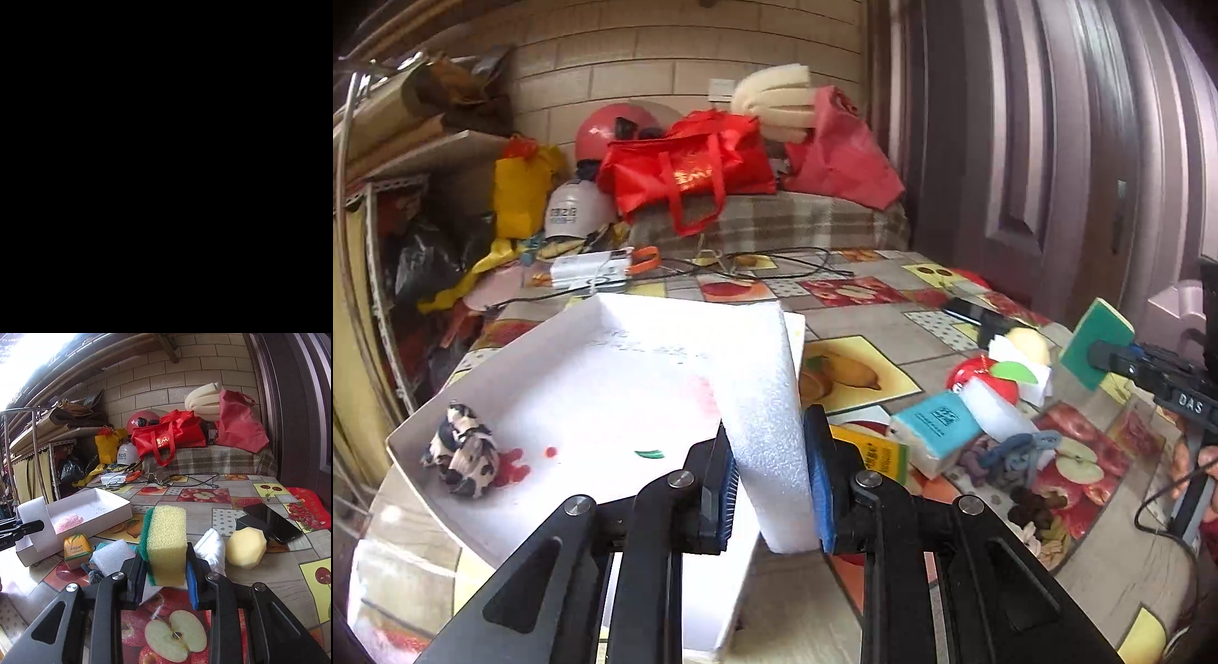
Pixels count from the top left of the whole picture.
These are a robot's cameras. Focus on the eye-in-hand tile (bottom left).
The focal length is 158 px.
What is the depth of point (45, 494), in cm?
86.1
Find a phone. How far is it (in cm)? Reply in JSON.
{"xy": [273, 521], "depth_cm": 29.2}
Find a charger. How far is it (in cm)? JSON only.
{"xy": [114, 480], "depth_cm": 71.1}
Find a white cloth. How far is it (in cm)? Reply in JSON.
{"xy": [212, 551], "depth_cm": 19.9}
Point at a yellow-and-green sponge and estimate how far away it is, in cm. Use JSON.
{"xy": [166, 544], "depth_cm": 9.0}
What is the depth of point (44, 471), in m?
0.982
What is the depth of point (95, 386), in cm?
105.3
